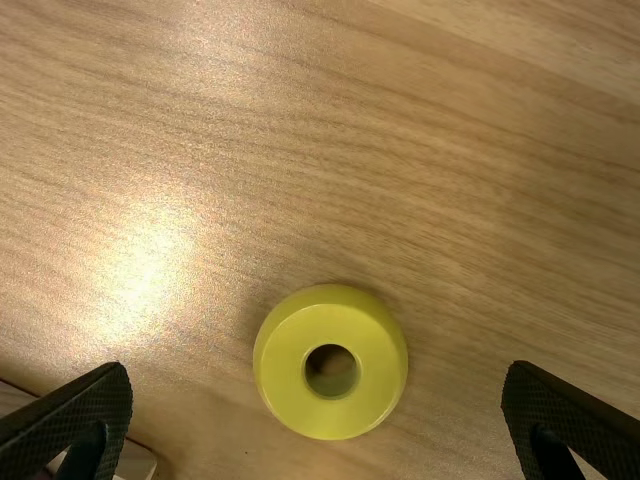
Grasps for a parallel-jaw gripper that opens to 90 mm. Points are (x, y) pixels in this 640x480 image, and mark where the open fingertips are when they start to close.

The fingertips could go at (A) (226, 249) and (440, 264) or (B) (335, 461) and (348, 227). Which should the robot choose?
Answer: B

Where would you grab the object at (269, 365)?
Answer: [[225, 343], [435, 351]]

